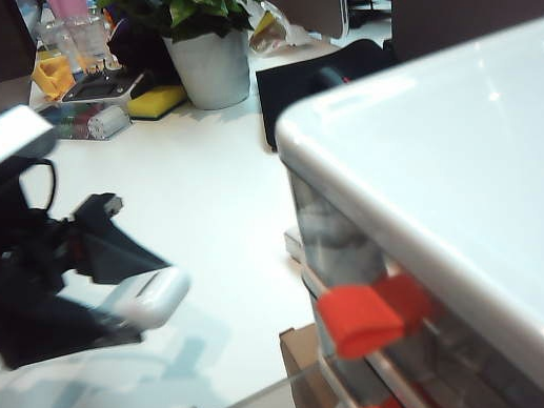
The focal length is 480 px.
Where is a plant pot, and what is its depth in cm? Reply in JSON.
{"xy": [212, 63], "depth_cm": 86.9}
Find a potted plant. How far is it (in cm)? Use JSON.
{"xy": [204, 36], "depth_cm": 83.0}
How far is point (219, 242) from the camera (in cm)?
55.7
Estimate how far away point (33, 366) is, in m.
0.44
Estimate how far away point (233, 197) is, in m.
0.64
